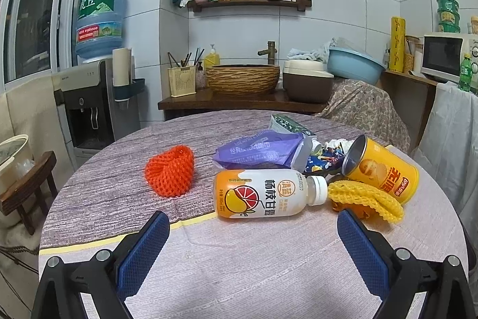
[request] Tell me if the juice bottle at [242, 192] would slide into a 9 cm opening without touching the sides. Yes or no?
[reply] yes
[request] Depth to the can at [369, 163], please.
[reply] 24.5 cm
